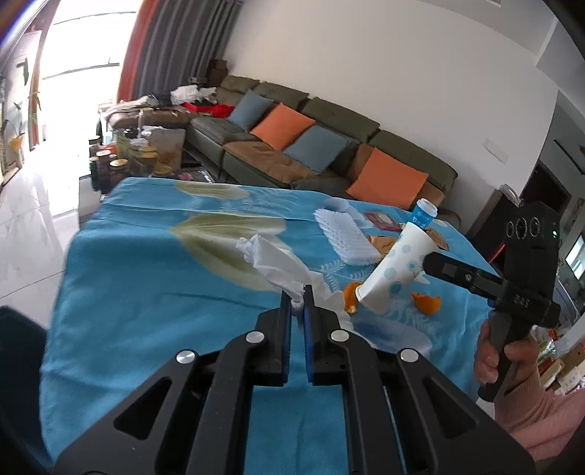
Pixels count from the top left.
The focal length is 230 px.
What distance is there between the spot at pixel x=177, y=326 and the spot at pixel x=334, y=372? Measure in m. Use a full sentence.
The spot at pixel x=334, y=372 lies at a distance from the spot at pixel x=177, y=326 of about 0.159 meters.
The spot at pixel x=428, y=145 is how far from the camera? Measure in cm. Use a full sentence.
The range from the camera to the spot at pixel x=428, y=145 is 145.2 centimeters.
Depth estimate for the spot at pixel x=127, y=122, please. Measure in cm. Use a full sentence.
Along the camera's viewing axis, the spot at pixel x=127, y=122 is 135.6 centimeters out.
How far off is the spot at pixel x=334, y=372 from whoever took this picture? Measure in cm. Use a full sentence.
Along the camera's viewing axis, the spot at pixel x=334, y=372 is 6.5 centimeters out.
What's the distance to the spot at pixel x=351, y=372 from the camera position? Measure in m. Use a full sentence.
The spot at pixel x=351, y=372 has a depth from the camera of 0.059 meters.
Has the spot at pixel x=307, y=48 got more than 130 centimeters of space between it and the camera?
yes
